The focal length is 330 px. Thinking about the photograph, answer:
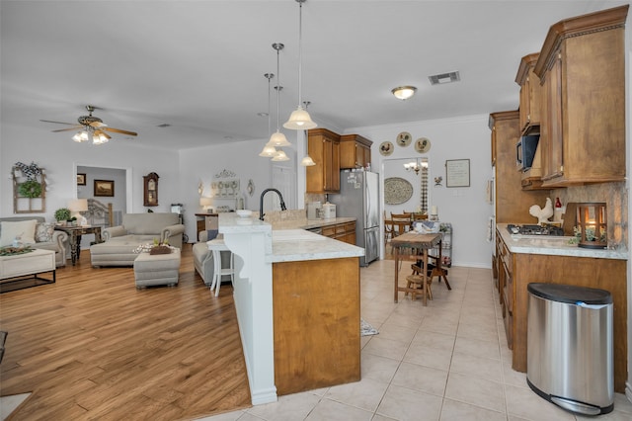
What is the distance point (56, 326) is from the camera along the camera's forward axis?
3.18 metres

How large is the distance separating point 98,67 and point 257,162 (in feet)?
15.0

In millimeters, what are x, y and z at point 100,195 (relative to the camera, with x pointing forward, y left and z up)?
(8898, 5853, 415)

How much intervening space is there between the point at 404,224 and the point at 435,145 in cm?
218

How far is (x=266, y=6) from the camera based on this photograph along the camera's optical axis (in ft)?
7.87

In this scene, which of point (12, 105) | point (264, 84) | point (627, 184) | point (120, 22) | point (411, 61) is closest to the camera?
point (627, 184)

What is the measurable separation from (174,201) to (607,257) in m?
9.18

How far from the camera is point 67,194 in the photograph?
22.8ft

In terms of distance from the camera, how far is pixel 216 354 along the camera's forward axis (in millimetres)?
2580

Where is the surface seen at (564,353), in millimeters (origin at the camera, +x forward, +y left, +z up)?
(1828, -1384, -795)

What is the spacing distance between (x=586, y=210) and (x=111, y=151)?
350 inches

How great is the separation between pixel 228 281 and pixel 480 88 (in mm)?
4269

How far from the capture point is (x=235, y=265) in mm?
3367

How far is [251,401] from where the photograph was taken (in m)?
1.93

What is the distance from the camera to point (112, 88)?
410 cm

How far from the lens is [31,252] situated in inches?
185

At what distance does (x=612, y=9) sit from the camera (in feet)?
6.25

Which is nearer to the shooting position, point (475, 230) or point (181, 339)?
point (181, 339)

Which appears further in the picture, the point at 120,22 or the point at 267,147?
the point at 267,147

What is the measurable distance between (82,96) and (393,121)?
474cm

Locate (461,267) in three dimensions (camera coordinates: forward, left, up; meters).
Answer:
(5.61, -2.49, -0.97)

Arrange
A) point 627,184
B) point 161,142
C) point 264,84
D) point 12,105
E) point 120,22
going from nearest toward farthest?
point 627,184 → point 120,22 → point 264,84 → point 12,105 → point 161,142

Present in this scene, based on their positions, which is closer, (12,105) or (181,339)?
(181,339)
